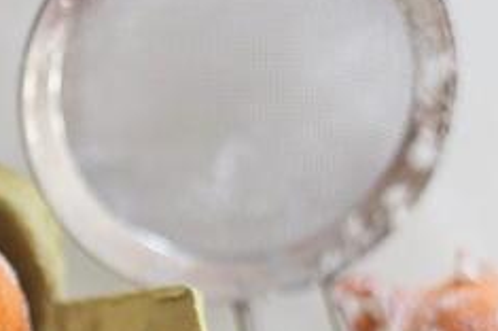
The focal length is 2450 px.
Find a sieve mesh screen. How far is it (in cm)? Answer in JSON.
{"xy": [236, 81], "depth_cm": 48.3}
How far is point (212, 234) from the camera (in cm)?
49.2
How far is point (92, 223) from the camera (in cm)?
48.5
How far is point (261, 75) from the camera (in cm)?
48.3
